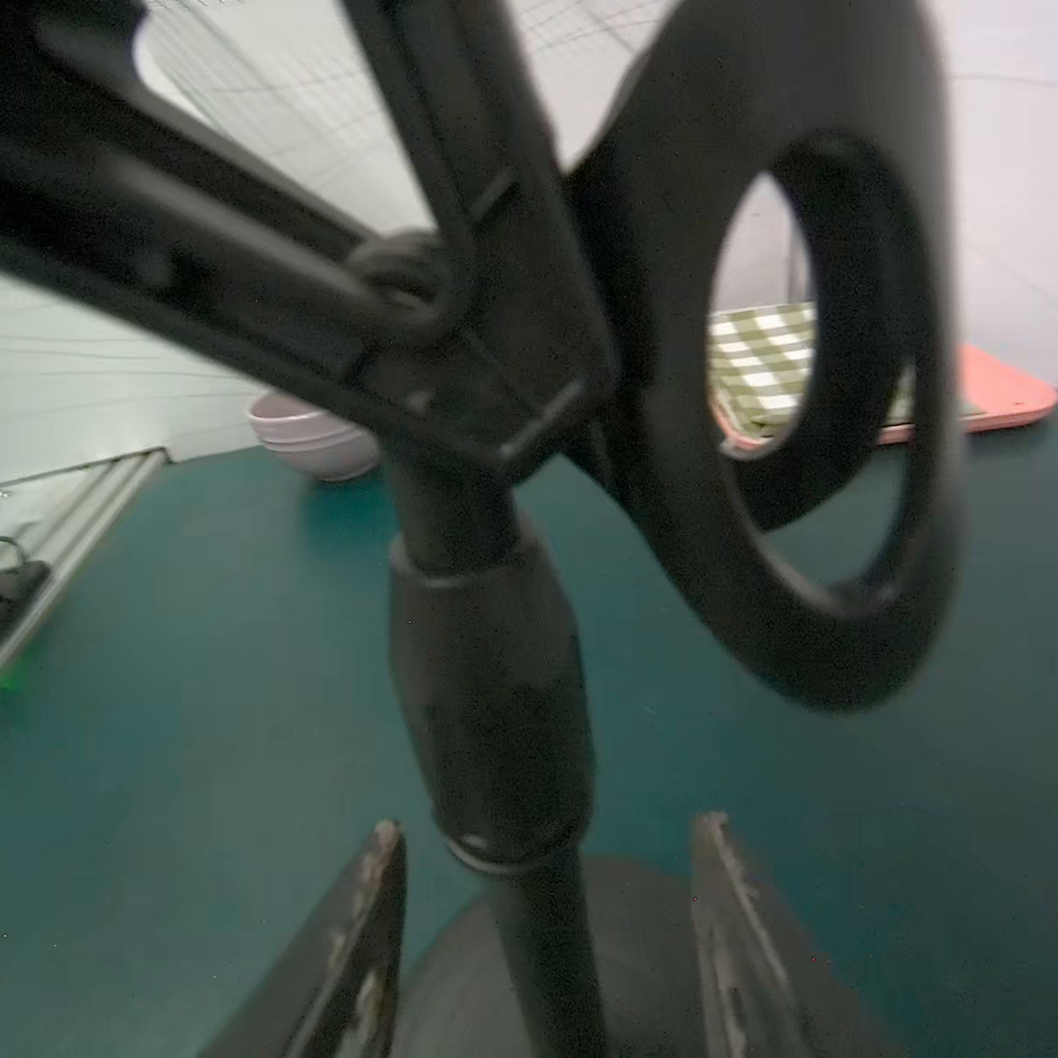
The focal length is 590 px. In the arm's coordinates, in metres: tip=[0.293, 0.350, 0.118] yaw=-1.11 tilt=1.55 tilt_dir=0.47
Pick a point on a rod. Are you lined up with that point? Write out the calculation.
Rod: pixel (489, 677)
Going straight down, the gripper lands at: (538, 856)
Offset right in the picture: about -0.002 m
Offset up in the picture: about -0.008 m (as if seen from straight overhead; perspective puts the point's pixel above the landing spot)
Picture right, in the arm's axes = (cos(yaw), sin(yaw)) = (cos(-1.11), sin(-1.11)) = (0.445, -0.896)
Picture up, in the arm's axes = (-sin(yaw), cos(yaw)) = (0.896, 0.445)
Move = offset right * picture right + offset up * picture up = -0.002 * (0.445, -0.896) + (-0.008) * (0.896, 0.445) = (-0.008, -0.002) m
New position = tip + move = (0.293, 0.350) + (-0.008, -0.002) = (0.285, 0.348) m
Distance to move = sqrt((-0.008)^2 + (-0.002)^2) = 0.008 m
Lined up (within 0.02 m)? 0.008 < 0.02, so yes
